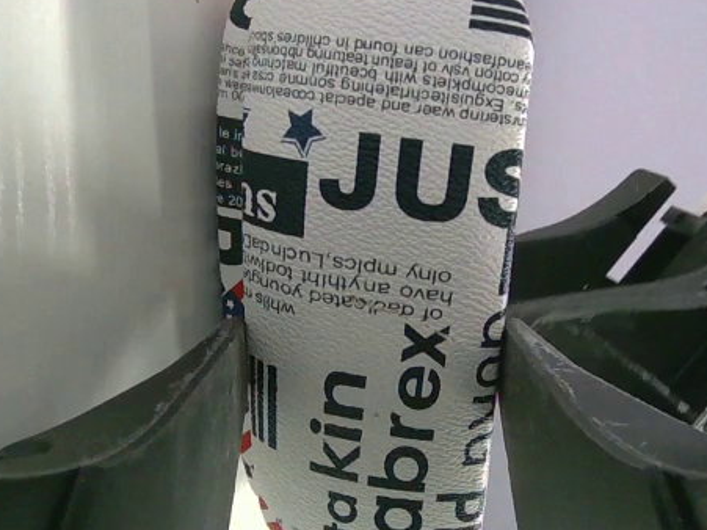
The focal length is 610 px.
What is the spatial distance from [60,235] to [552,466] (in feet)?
0.315

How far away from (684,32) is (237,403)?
76.6cm

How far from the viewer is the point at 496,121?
123 millimetres

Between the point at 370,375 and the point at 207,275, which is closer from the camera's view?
the point at 370,375

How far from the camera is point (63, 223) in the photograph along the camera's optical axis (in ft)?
0.366

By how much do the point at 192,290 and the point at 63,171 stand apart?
0.050 metres

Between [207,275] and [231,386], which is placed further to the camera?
[207,275]

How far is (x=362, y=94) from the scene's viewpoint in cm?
12.3

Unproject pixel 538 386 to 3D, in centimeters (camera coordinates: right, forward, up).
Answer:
(3.4, 11.2, -2.2)

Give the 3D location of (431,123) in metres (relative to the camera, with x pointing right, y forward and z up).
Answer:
(0.016, 0.123, 0.029)

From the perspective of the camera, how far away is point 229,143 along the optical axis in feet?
0.462

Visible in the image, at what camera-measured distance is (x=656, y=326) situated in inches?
7.64

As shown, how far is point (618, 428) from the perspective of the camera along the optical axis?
81mm

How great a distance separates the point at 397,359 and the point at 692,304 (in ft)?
0.381

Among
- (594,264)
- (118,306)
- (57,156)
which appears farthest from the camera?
(594,264)

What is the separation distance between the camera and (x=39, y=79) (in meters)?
0.103

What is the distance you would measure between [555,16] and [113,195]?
2.443 ft

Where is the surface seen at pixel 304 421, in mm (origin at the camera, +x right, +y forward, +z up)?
(-12, 147, -37)

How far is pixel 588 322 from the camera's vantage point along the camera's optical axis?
191 millimetres

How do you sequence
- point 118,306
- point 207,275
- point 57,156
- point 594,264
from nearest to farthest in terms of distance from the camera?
point 57,156 → point 118,306 → point 207,275 → point 594,264

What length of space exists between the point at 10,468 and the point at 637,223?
26.5 centimetres

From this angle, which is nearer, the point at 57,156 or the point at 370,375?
the point at 57,156

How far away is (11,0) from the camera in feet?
0.313
